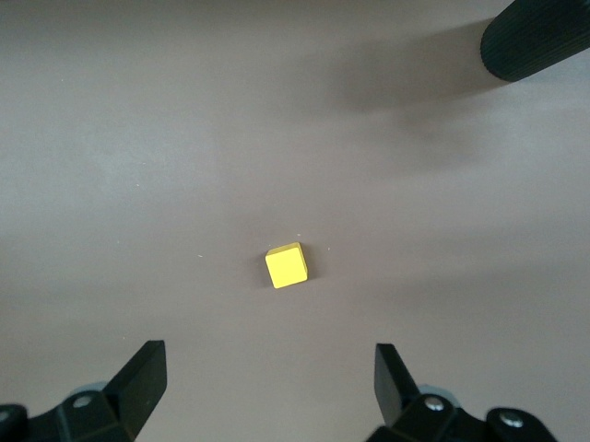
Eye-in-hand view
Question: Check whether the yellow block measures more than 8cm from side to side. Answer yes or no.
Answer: no

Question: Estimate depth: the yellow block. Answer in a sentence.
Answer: The distance from the camera to the yellow block is 49.7cm.

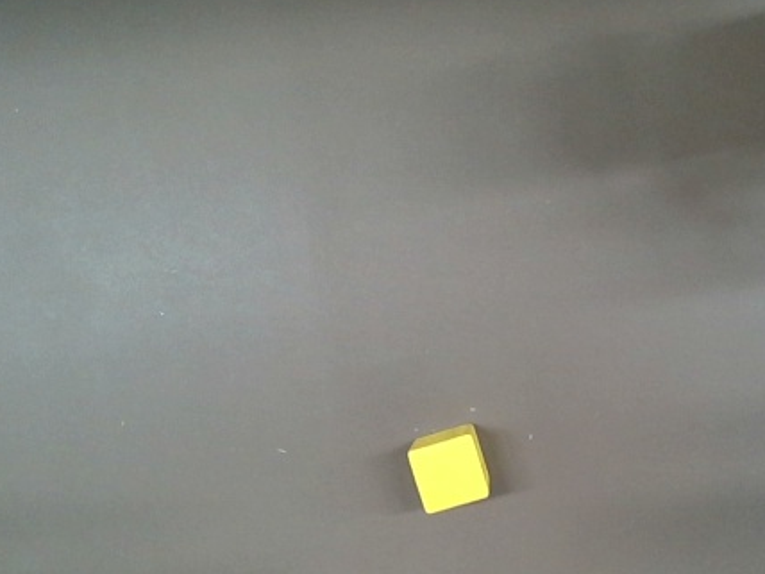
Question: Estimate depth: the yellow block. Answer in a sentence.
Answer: The distance from the camera to the yellow block is 49.7cm.

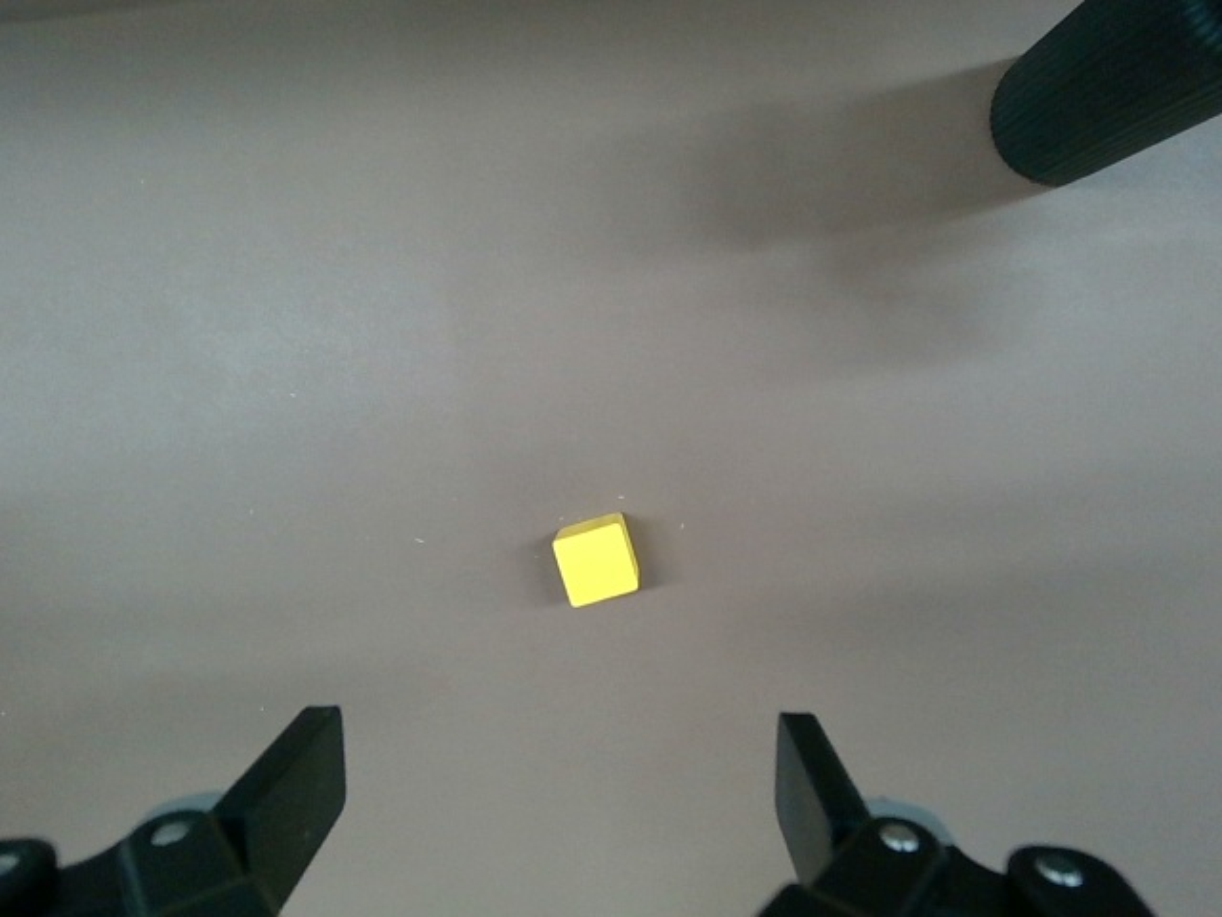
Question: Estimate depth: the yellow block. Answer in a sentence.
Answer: The distance from the camera to the yellow block is 50.4cm.

